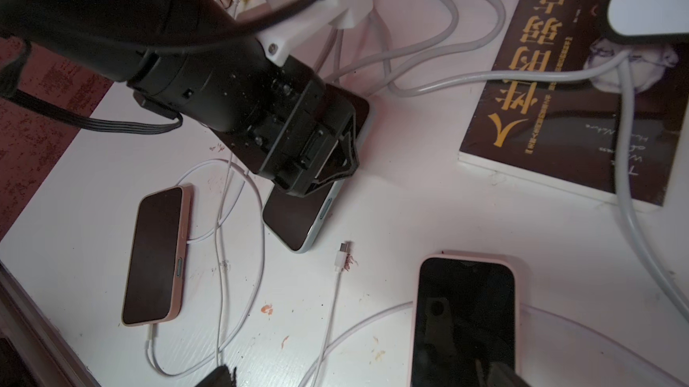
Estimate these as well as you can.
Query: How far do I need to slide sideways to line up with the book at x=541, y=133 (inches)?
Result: Right: 6.1 inches
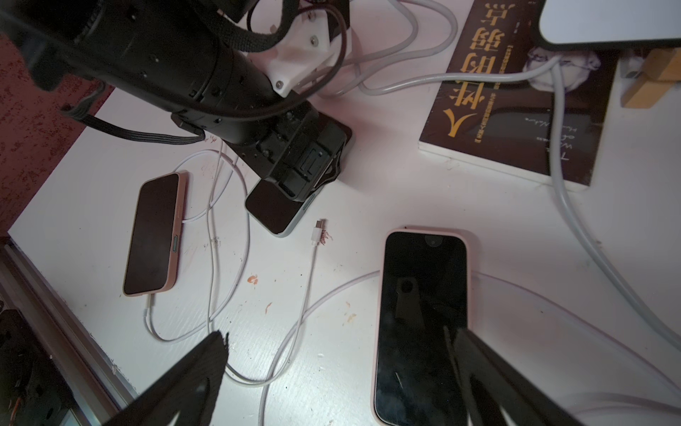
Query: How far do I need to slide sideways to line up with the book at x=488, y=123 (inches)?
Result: Right: 5.9 inches
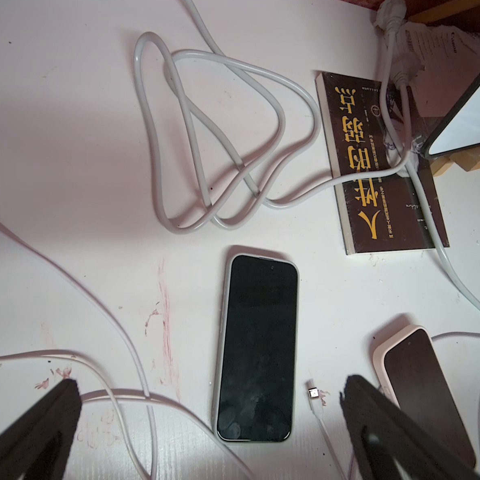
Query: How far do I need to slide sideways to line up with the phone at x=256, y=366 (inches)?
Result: Right: 1.5 inches
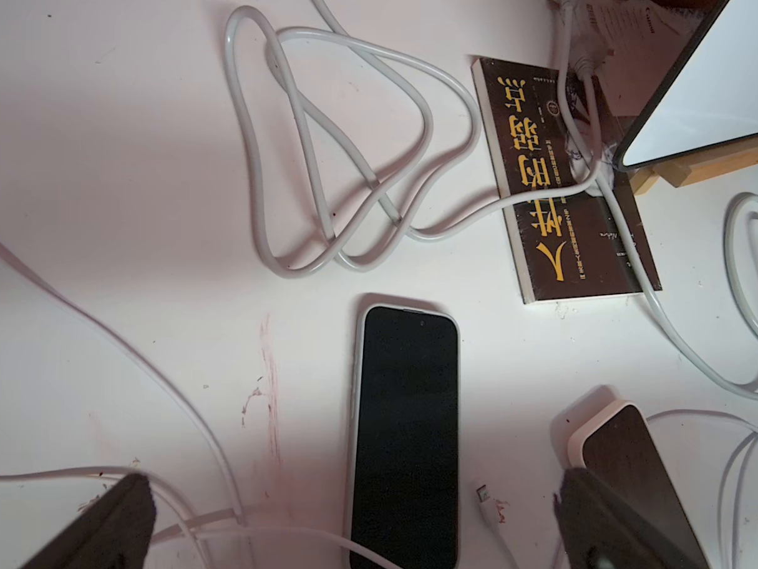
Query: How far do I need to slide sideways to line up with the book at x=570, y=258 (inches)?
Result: Right: 6.9 inches
